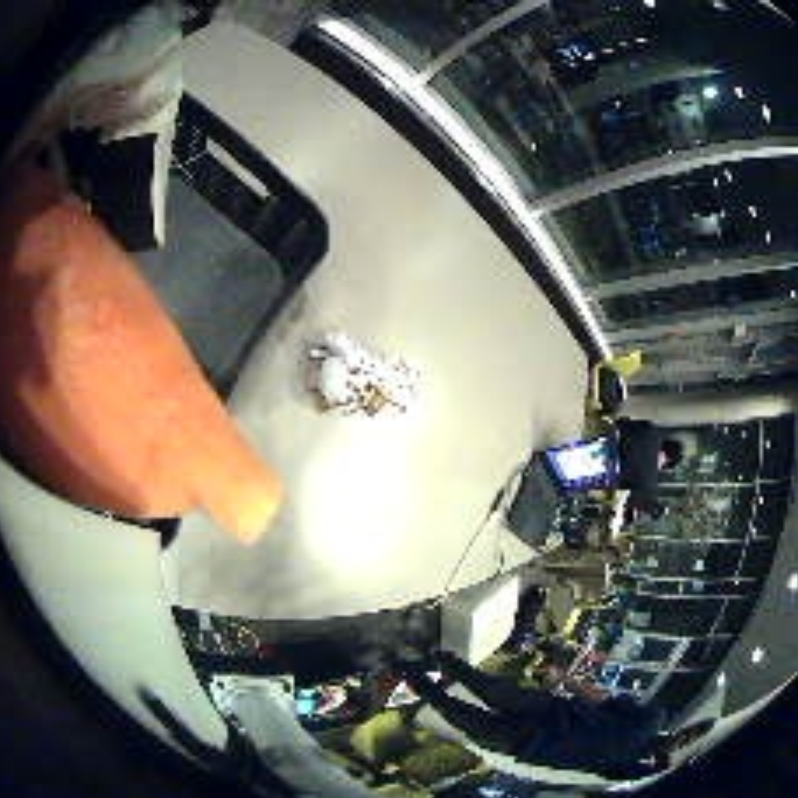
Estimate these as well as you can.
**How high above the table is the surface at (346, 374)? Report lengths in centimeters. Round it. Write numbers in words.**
seven centimetres

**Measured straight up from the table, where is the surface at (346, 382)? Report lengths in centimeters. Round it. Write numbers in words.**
seven centimetres

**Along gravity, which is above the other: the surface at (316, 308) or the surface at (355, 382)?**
the surface at (355, 382)

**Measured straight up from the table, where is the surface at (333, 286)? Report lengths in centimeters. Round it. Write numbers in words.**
zero centimetres

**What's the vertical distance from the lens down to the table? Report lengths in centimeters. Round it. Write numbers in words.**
thirty-eight centimetres

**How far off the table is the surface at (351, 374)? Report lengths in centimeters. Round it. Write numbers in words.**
seven centimetres

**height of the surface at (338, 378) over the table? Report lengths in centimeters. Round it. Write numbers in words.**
six centimetres

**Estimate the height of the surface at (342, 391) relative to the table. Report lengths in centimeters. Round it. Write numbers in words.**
seven centimetres

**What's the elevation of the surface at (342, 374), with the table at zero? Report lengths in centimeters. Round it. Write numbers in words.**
seven centimetres

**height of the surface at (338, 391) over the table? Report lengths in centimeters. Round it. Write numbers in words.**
seven centimetres

